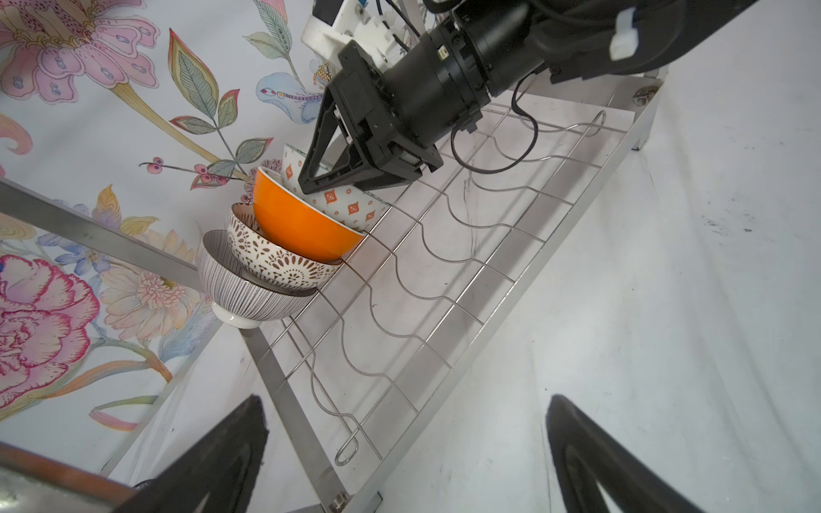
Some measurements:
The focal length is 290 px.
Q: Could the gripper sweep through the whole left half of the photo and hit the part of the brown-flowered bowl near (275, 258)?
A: yes
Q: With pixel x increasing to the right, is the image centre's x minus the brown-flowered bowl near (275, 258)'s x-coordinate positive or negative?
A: positive
